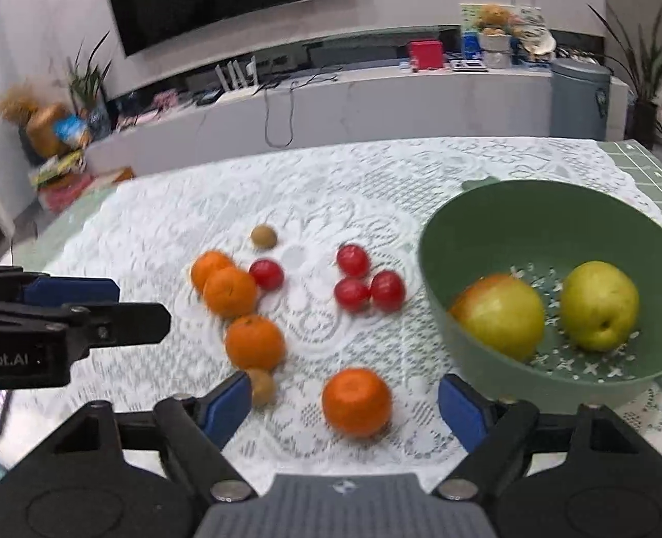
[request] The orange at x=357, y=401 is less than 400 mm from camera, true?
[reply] yep
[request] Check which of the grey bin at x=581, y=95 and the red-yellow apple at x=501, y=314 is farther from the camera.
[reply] grey bin
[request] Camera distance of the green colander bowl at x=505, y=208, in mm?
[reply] 286
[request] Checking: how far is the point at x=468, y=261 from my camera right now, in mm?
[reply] 290
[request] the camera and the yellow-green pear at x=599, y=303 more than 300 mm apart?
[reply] nope
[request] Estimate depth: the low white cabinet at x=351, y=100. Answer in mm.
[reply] 1524
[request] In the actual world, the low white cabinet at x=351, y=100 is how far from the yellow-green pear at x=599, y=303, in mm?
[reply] 1512
